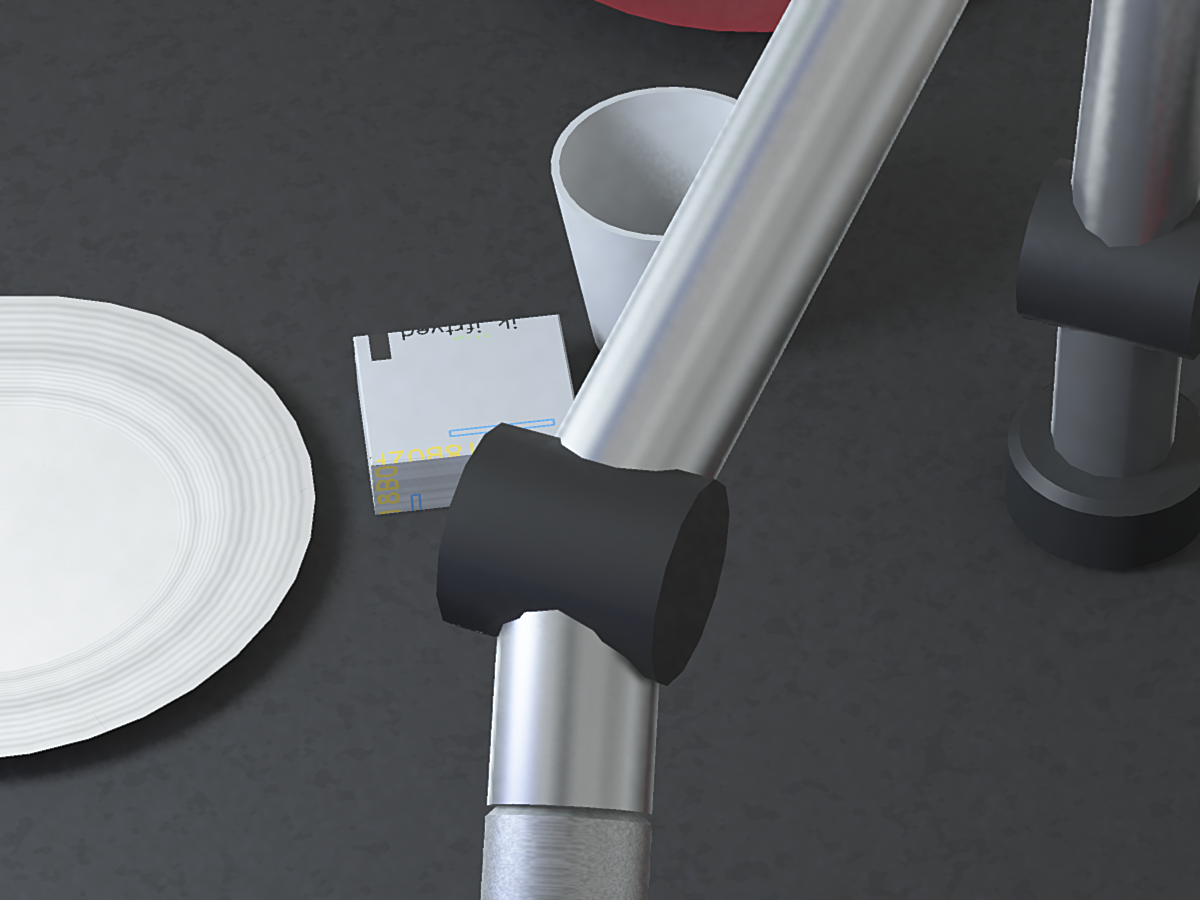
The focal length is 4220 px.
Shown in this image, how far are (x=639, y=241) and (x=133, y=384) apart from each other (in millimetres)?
208

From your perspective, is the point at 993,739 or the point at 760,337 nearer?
the point at 760,337

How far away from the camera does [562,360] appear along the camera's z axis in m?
1.596

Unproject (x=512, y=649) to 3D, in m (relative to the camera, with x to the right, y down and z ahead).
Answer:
(-0.024, 0.054, 1.138)

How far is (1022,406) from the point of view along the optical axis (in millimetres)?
1564

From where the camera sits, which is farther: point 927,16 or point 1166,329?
point 1166,329

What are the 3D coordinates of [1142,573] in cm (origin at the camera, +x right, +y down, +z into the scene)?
(19.9, 4.5, 154.5)

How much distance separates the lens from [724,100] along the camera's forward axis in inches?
63.58

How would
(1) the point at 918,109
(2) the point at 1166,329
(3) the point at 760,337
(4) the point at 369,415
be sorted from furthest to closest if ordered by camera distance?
1. (1) the point at 918,109
2. (4) the point at 369,415
3. (2) the point at 1166,329
4. (3) the point at 760,337

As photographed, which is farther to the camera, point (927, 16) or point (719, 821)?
point (719, 821)

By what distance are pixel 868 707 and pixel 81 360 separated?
1.131 ft

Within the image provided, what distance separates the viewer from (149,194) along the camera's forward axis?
1713 millimetres

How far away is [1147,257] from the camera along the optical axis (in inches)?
57.34

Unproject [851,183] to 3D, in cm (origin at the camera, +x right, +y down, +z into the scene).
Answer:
(7.0, -7.4, 117.8)

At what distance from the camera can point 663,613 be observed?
1127mm

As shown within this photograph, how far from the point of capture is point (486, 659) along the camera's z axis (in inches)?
59.97

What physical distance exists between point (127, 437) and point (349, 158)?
18.3 centimetres

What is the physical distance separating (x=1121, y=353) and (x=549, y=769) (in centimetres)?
43.1

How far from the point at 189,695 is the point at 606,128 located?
280 millimetres

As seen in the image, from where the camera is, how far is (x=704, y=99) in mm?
1618

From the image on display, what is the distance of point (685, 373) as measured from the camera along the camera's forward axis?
1.149 meters

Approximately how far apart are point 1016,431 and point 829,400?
92mm

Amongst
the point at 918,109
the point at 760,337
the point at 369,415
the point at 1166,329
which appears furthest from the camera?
the point at 918,109
